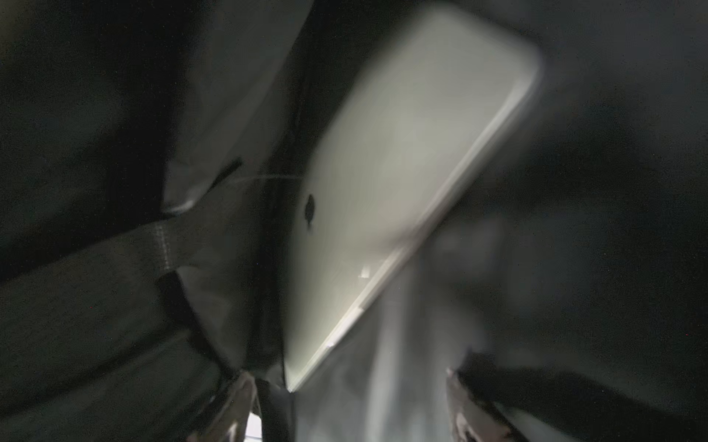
Seen from the camera, pixel (232, 415) lies at a depth of three inches.
Measured from the camera, pixel (243, 393) is three inches away.
The camera is separated from pixel (231, 375) by seven inches.
The distance from the camera to pixel (438, 74) is four inches.
